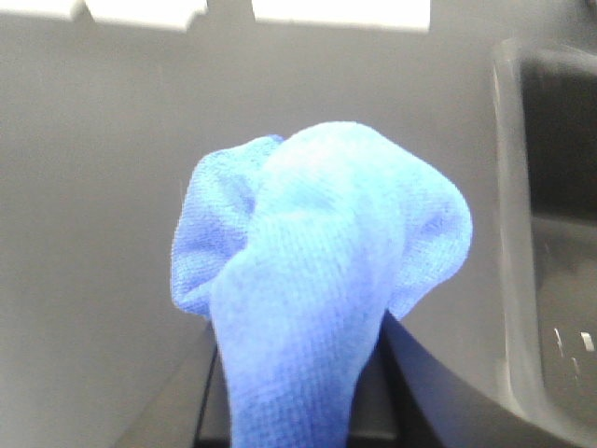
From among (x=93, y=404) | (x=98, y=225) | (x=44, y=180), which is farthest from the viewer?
(x=44, y=180)

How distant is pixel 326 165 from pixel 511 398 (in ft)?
0.905

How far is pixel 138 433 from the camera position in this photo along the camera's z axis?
0.070m

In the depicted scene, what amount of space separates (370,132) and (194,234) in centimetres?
5.4

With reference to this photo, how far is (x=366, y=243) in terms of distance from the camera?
0.098 meters

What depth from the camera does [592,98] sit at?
0.541 m

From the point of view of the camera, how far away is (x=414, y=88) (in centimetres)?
50.8

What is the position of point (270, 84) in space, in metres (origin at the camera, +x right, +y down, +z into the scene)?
(-0.031, -0.140, 0.518)

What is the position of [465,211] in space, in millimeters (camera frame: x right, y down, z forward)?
(48, 1, 132)

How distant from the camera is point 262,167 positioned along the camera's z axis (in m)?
0.115

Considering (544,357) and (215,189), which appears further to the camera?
(544,357)

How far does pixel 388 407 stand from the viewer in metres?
0.089

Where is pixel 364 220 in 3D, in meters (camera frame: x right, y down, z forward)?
(0.014, 0.002, 0.099)

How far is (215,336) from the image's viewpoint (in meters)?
0.096

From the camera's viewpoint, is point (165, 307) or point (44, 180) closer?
point (165, 307)

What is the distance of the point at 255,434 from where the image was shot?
7.8 centimetres

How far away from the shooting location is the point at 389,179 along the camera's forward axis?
0.111 m

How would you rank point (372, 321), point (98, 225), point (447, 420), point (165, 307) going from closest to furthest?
1. point (447, 420)
2. point (372, 321)
3. point (165, 307)
4. point (98, 225)

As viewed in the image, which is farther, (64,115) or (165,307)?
(64,115)

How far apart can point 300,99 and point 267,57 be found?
88 mm

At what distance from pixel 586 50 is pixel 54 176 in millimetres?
596

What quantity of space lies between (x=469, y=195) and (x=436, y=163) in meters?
0.045

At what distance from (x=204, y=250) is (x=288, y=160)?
35 mm
